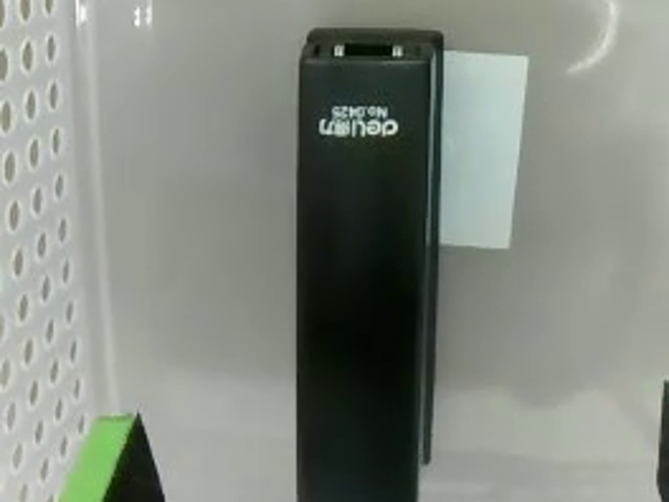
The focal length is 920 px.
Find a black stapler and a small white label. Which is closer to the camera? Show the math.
Black stapler: at (368, 287), depth ≈ 19.2 cm
Small white label: at (480, 150), depth ≈ 22.7 cm
Compare the depths: 19.2 < 22.7
Answer: black stapler
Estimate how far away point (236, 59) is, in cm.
22.9
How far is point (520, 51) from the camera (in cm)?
21.9
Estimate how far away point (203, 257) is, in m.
0.245
